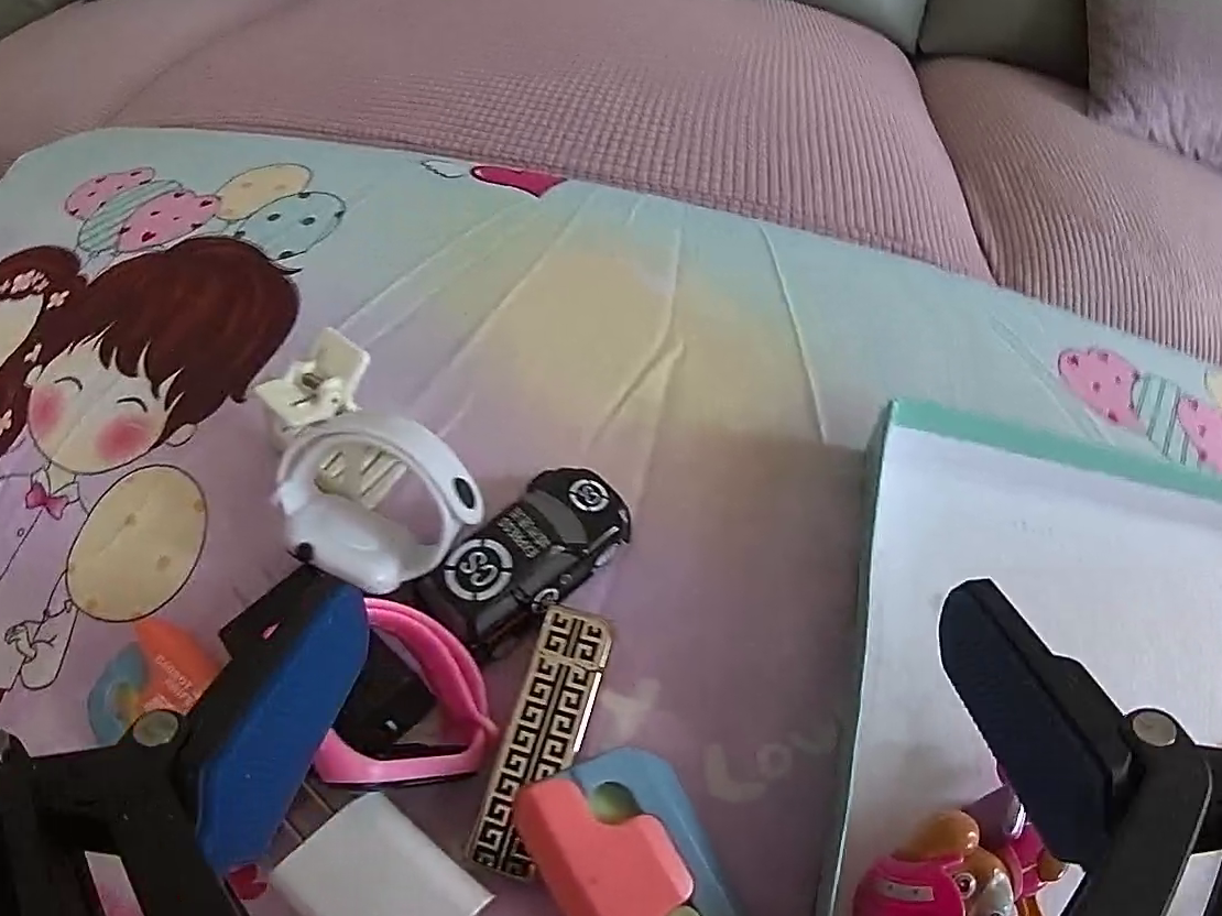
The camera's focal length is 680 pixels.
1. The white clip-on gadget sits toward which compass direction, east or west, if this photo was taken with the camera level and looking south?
east
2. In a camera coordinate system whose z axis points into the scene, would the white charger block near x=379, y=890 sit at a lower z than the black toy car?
yes
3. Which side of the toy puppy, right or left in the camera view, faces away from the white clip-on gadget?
right
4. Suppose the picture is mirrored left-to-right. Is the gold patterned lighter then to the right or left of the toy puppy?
right
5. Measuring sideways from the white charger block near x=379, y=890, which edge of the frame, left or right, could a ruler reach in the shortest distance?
left
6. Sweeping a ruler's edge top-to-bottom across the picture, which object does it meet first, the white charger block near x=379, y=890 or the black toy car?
the black toy car
